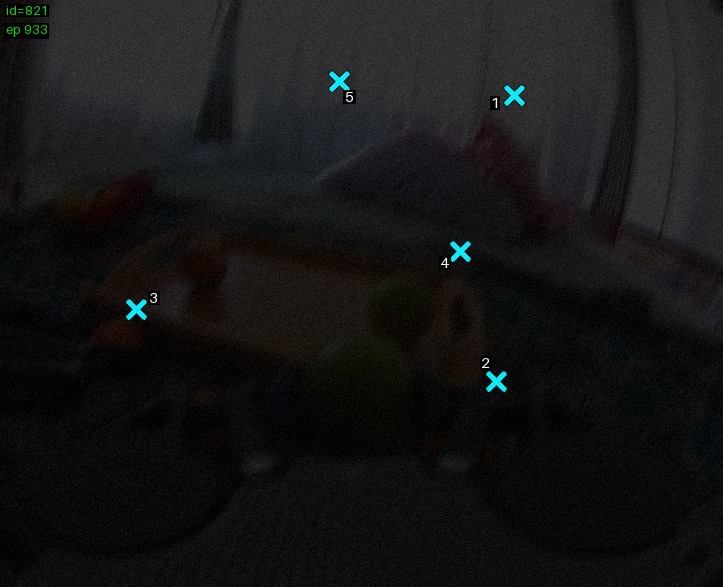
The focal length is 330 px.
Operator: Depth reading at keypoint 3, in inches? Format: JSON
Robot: {"value_in": 8.9}
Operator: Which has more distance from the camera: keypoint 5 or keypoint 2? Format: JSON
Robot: {"value": "keypoint 5"}
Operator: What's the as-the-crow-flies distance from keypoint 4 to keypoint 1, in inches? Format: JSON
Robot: {"value_in": 51.6}
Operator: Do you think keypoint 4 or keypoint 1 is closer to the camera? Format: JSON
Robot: {"value": "keypoint 4"}
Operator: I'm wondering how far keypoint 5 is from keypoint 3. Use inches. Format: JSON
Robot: {"value_in": 66.0}
